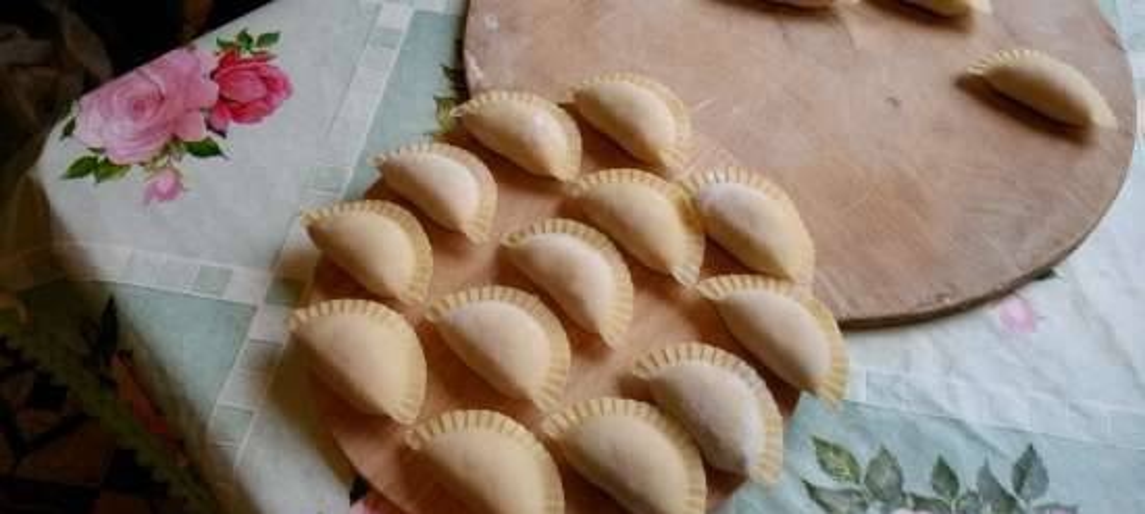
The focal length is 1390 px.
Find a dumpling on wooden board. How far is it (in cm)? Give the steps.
Position in the image: (1046, 88)
Endpoints: (983, 59), (1116, 117)
Span in the image = √((1116 − 983)² + (117 − 59)²) = 145 px
True span ≈ 8.1 cm
Depth = focal length × true span / span in the image = 1390 × 8.1 / 145 = 77.6 cm
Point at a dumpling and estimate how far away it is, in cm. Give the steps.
Position in the image: (719, 406)
Endpoints: (656, 350), (781, 467)
Span in the image = √((781 − 656)² + (467 − 350)²) = 171 px
True span ≈ 7.8 cm
Depth = focal length × true span / span in the image = 1390 × 7.8 / 171 = 63.4 cm
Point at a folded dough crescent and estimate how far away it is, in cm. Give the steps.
Position in the image: (783, 331)
Endpoints: (715, 277), (846, 381)
Span in the image = √((846 − 715)² + (381 − 277)²) = 167 px
True span ≈ 7.9 cm
Depth = focal length × true span / span in the image = 1390 × 7.9 / 167 = 65.8 cm
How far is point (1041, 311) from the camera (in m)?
0.717
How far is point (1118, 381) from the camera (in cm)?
69.5
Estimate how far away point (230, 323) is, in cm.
66.7
